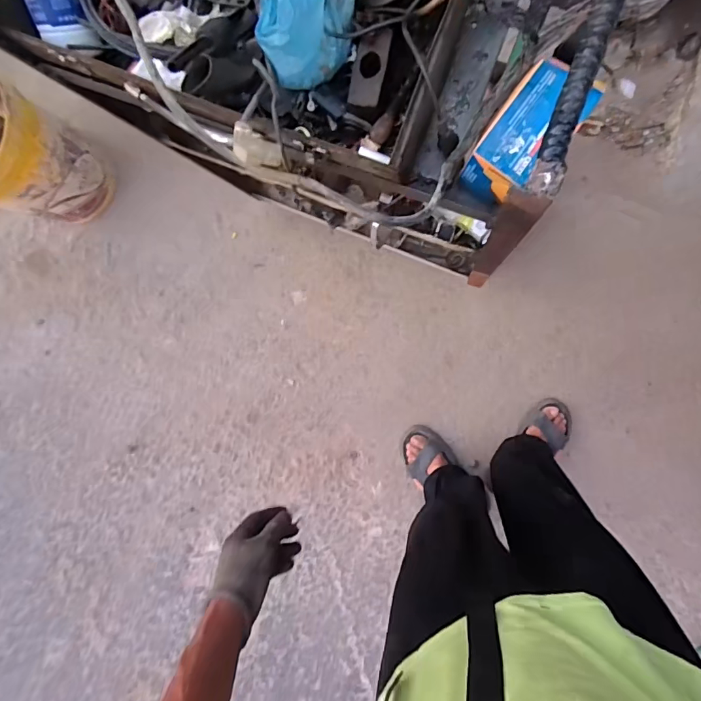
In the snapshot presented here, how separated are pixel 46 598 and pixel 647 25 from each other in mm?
2305

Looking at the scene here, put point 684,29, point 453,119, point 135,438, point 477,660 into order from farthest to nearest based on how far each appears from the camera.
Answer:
point 135,438 → point 684,29 → point 453,119 → point 477,660

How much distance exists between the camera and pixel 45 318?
4.963 ft

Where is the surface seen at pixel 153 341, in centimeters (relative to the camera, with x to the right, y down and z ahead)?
(-56.6, -3.6, 144.1)

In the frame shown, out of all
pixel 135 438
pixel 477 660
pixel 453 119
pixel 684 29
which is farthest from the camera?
pixel 135 438

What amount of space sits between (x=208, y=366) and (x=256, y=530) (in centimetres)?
85.5

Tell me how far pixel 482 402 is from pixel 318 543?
1.971 feet

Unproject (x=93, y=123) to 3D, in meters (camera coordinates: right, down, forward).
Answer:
(-0.715, -0.646, 1.337)

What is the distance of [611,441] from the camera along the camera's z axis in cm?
118.0

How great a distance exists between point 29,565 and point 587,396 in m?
1.69

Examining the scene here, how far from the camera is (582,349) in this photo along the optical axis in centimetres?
118.1

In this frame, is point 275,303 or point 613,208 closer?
point 613,208

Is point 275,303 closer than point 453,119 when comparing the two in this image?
No

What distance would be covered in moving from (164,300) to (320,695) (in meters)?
1.18

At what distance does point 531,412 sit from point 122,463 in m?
1.17

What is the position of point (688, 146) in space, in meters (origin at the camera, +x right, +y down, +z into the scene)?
(0.883, -0.531, 1.072)

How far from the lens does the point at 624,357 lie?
1163 mm

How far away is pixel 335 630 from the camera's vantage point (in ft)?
4.46

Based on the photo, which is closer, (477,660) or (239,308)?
(477,660)

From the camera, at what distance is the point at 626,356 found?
1161mm

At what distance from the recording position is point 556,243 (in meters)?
1.15

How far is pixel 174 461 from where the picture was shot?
1448 millimetres

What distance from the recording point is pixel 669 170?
3.626ft
